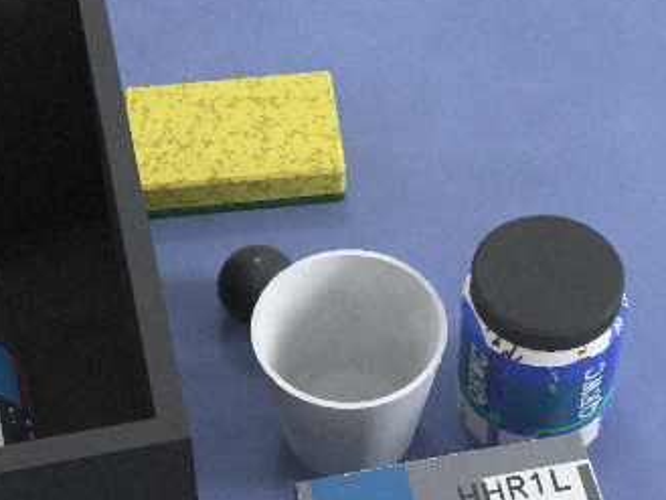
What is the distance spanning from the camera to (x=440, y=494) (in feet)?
2.763

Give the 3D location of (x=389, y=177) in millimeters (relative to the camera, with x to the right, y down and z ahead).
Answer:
(29, -38, 1051)

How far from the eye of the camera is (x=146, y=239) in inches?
31.83

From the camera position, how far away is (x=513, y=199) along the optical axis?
3.417 ft

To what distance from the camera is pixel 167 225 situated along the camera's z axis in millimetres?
1032

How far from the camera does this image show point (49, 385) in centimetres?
96.8

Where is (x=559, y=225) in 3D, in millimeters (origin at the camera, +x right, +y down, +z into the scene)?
(101, -11, 901)

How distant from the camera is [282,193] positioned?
1.029 m

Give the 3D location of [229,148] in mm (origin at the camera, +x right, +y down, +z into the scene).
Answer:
(-52, -51, 1029)

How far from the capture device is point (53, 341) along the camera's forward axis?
984mm

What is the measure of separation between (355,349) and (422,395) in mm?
74

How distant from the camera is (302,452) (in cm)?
93.1

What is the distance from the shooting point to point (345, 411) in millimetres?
873
